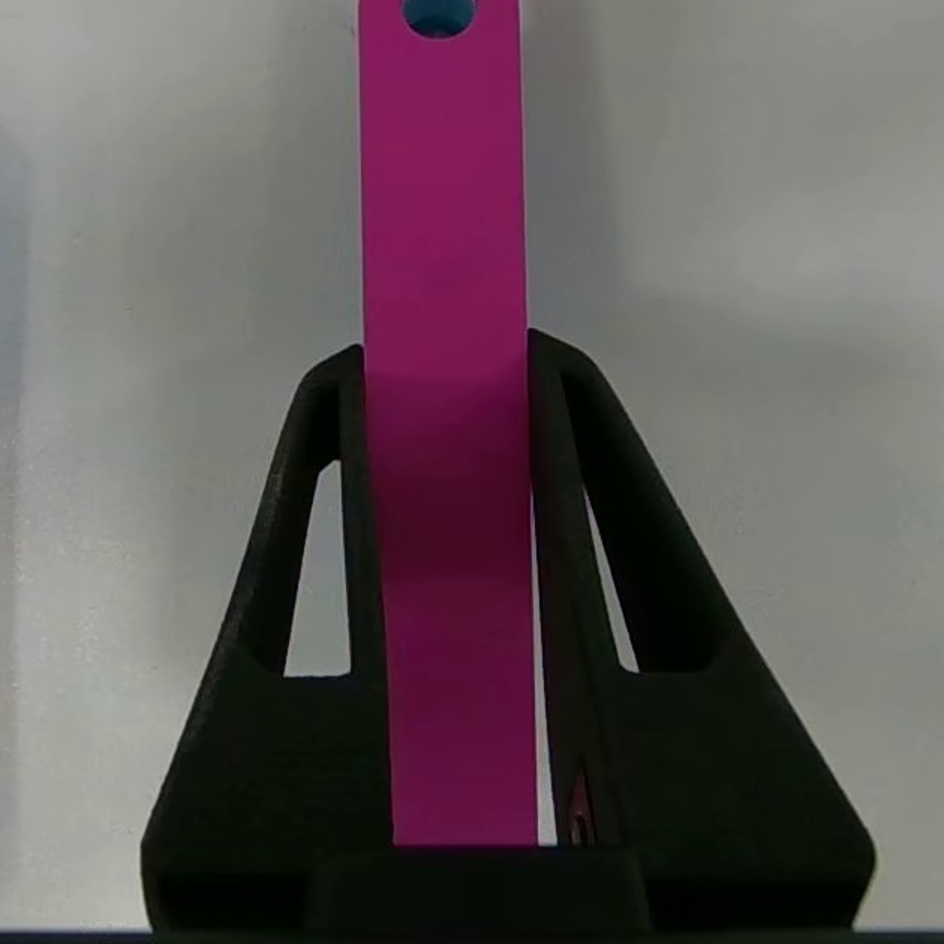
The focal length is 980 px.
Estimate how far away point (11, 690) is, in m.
0.146
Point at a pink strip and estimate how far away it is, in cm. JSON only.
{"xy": [442, 165], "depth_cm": 11.9}
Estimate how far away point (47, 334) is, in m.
0.140
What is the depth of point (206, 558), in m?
0.141
